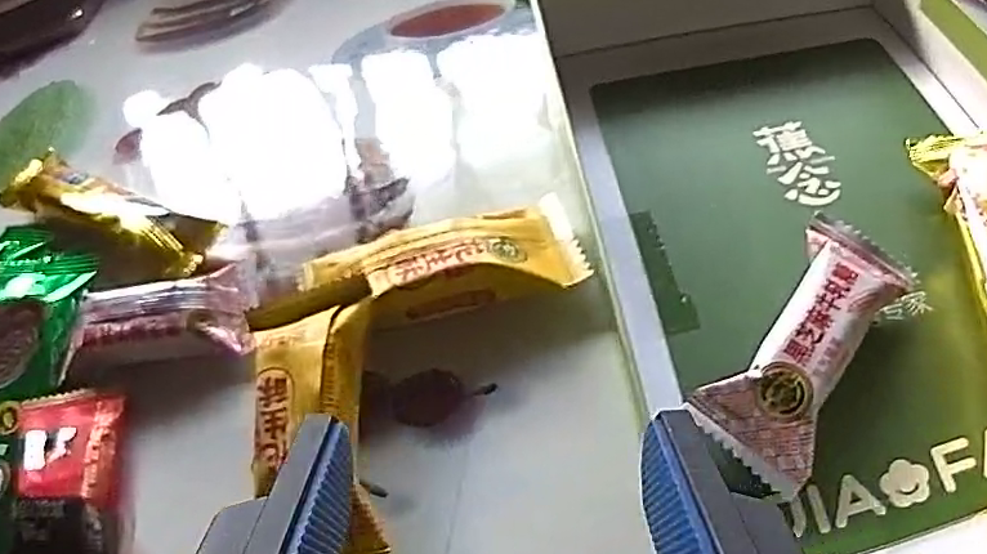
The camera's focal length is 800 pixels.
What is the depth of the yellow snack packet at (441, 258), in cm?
22.4
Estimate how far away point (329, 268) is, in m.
0.229
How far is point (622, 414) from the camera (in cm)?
19.6
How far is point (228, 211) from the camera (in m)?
0.283
